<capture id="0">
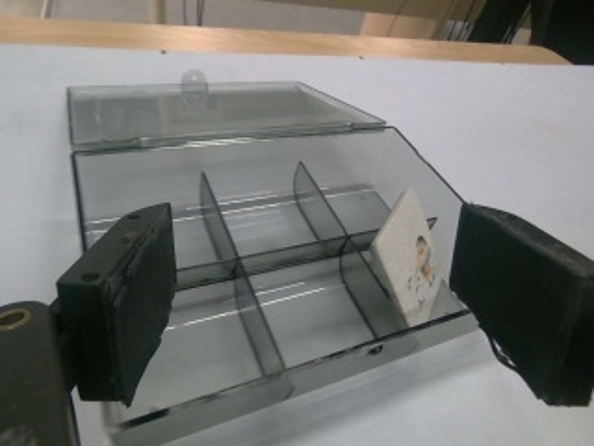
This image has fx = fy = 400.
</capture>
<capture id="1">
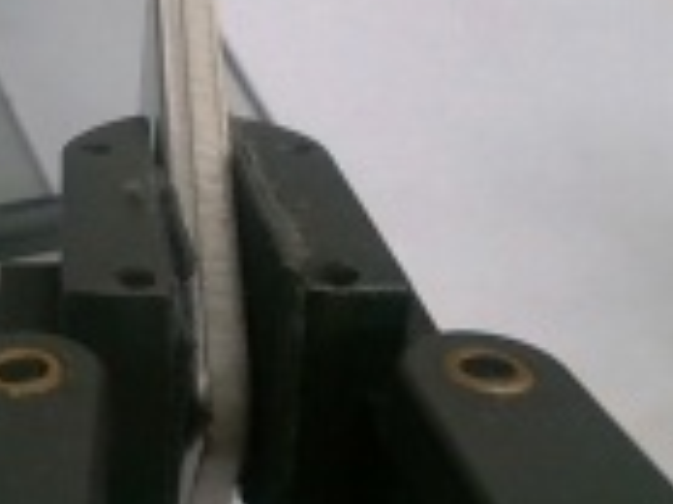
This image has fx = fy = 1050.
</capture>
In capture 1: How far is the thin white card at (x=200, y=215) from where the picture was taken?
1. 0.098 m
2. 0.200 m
1
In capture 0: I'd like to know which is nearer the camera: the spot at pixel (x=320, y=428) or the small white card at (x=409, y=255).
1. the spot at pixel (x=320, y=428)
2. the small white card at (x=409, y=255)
1
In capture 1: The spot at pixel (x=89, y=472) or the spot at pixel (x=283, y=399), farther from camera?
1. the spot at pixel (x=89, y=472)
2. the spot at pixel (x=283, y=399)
2
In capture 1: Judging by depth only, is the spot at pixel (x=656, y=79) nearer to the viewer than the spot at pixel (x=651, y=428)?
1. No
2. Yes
1
